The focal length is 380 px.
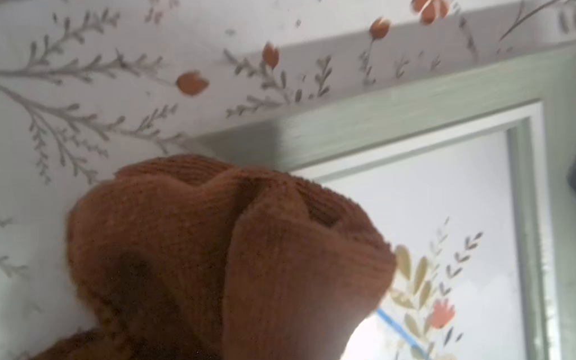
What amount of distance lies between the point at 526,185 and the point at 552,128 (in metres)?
0.022

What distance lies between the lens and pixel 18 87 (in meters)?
0.098

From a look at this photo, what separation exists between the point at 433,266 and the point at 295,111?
7.3 centimetres

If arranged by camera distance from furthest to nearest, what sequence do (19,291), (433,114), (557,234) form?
(557,234), (433,114), (19,291)

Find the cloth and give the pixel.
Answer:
(216, 276)

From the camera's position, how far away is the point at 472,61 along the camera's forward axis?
13.1 cm

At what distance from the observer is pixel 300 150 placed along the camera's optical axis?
0.120 meters

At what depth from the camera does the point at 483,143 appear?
0.137 metres

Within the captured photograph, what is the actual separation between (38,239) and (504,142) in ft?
0.507

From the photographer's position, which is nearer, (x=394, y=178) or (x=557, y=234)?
(x=394, y=178)

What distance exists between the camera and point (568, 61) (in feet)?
0.465

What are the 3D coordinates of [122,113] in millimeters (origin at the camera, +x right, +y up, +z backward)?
(-48, 18, -106)

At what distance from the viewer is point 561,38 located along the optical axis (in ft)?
0.458

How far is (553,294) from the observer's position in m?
0.157

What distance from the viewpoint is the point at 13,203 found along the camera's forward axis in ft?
0.337

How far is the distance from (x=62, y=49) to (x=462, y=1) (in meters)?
0.126

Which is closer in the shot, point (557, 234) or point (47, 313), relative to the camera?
point (47, 313)

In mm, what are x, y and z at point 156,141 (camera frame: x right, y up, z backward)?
(-39, 11, -109)
